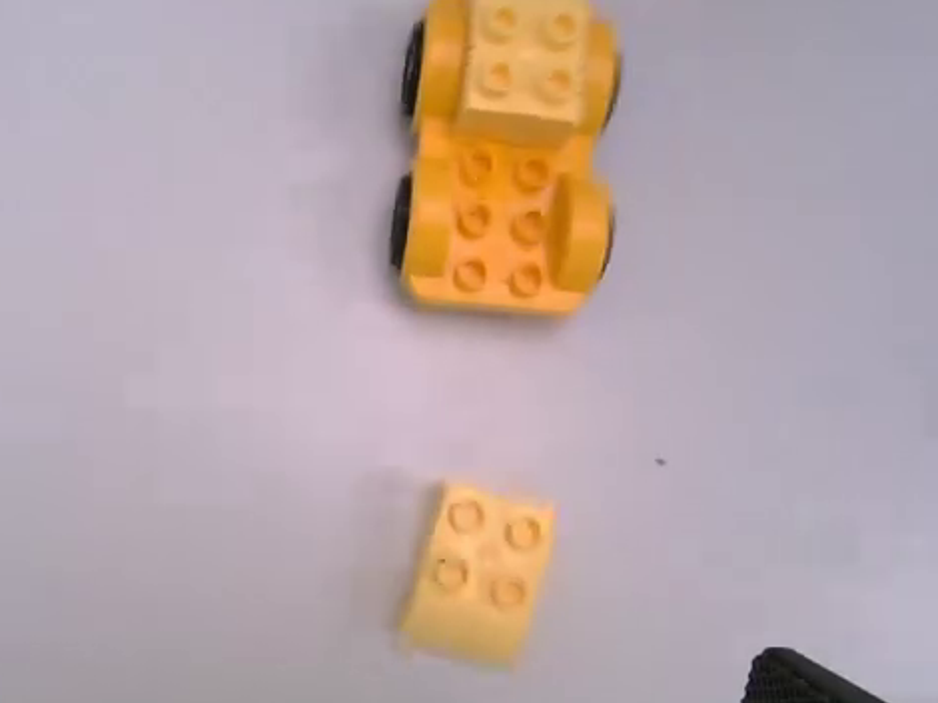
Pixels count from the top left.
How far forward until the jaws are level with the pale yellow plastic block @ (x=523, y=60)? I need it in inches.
6.2 inches
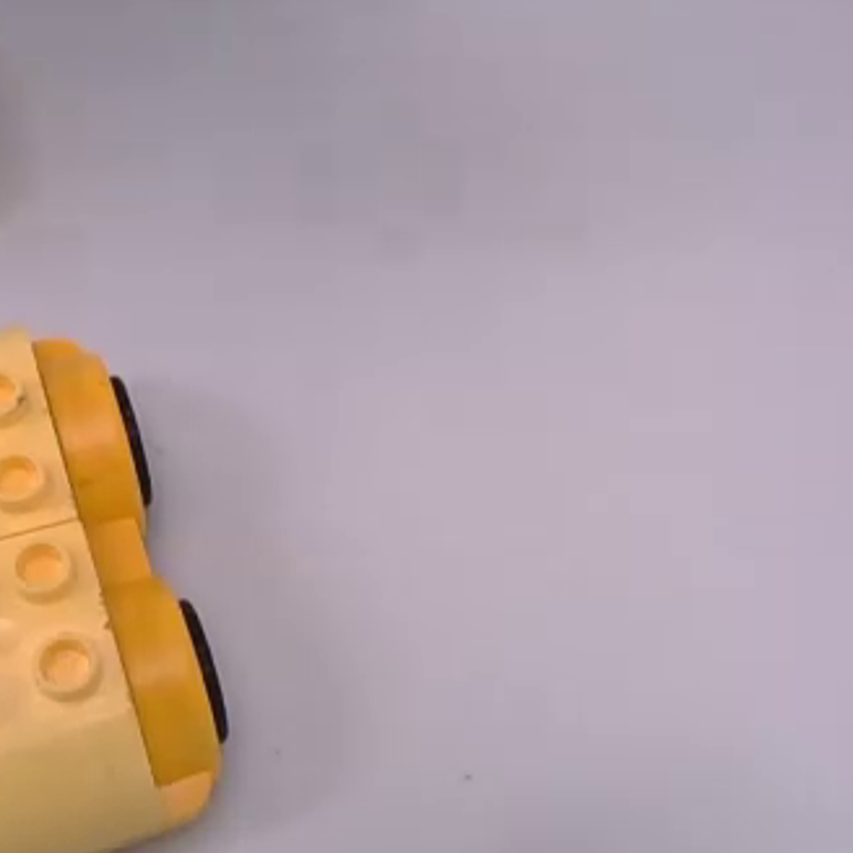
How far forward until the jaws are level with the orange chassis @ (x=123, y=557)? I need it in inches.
3.2 inches
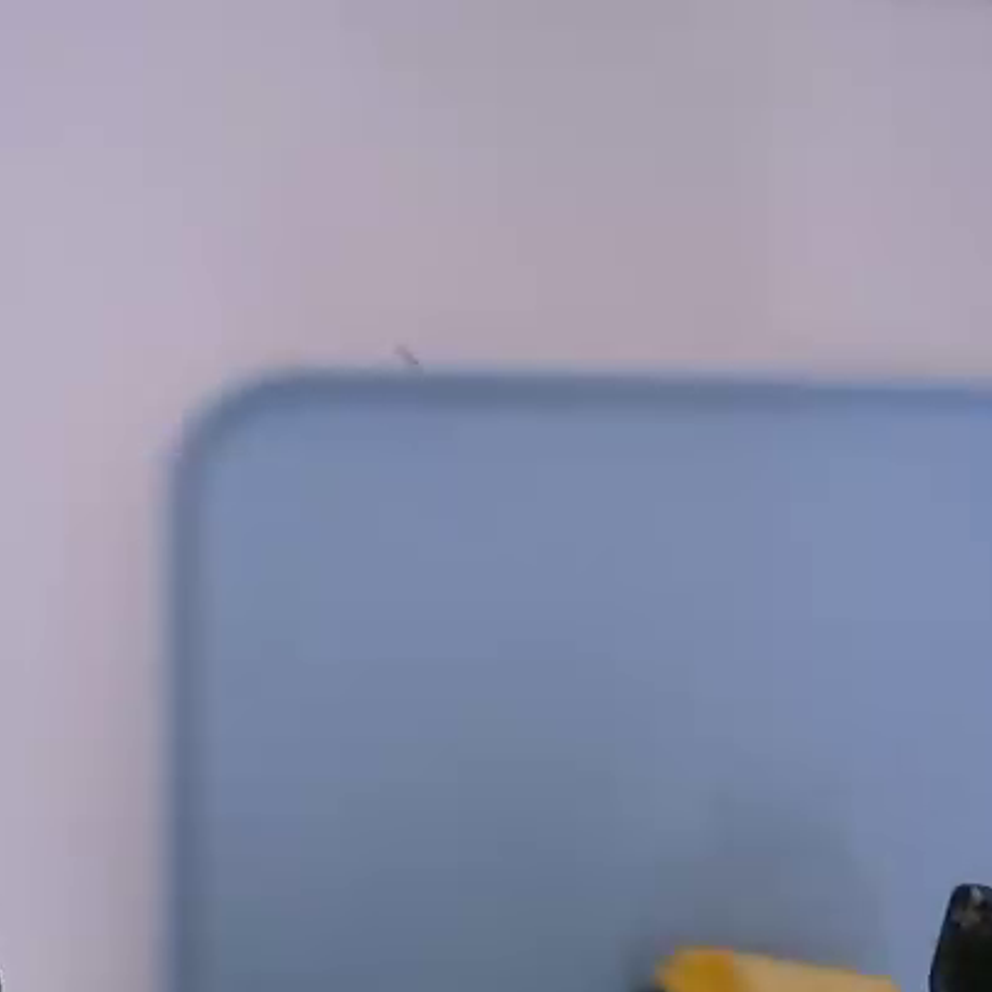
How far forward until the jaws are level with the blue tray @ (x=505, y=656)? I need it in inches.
5.4 inches
